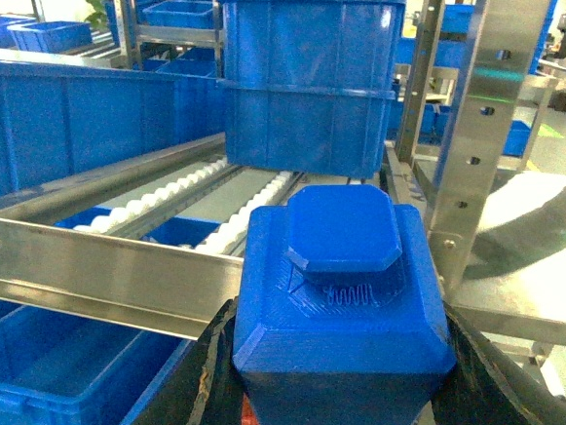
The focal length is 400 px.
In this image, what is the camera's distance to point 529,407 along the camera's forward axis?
0.061 metres

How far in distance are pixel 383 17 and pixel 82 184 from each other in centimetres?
55.7

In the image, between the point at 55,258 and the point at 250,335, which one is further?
the point at 55,258

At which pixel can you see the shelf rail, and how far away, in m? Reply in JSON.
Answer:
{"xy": [102, 275], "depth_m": 0.405}

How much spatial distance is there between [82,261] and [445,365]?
0.409 m

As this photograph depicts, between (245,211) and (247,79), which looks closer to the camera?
(245,211)

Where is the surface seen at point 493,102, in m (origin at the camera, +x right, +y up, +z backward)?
(0.194, 0.102, -0.360)

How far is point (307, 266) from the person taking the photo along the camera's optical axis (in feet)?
0.228

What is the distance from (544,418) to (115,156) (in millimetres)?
721

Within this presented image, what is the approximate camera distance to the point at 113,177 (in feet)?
2.022

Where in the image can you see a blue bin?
[54,372]

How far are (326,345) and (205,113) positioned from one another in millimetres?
1009

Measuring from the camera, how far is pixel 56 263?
0.414 m

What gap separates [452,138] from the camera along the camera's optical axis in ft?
1.256

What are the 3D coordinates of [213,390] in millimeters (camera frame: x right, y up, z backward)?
(-12, -30, -65)

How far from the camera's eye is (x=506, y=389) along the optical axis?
0.209 ft

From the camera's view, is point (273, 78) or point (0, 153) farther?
point (273, 78)

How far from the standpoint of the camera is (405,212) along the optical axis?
0.094 meters

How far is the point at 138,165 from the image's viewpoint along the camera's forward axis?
0.680 metres
